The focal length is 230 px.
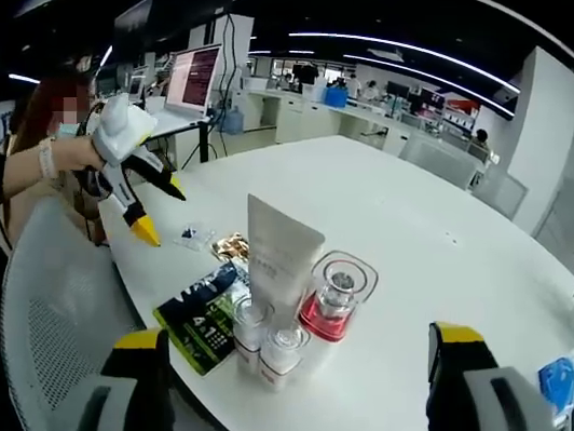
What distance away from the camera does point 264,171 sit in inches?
25.30

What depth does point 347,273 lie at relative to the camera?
136mm

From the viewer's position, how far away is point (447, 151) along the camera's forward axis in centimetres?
96.0

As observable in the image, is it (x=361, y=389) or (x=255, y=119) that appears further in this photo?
(x=255, y=119)

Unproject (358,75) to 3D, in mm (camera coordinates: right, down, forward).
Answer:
(1706, -3518, 4668)

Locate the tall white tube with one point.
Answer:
[278,254]

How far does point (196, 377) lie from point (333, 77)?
20.027 feet

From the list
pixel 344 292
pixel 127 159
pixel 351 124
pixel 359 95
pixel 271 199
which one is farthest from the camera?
pixel 359 95

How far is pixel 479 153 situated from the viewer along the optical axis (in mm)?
2415

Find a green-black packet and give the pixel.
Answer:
(203, 313)

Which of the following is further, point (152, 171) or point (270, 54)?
point (270, 54)

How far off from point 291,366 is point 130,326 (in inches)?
8.94

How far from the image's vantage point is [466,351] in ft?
0.188

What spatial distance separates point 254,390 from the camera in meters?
0.186

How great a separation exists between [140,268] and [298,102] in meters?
2.923

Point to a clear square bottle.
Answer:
(337, 295)

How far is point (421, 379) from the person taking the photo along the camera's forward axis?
195 millimetres

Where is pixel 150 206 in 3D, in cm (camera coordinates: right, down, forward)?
(-30.3, -2.3, 44.0)

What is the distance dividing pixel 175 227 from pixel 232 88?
146.11 inches

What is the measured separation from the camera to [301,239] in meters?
0.131
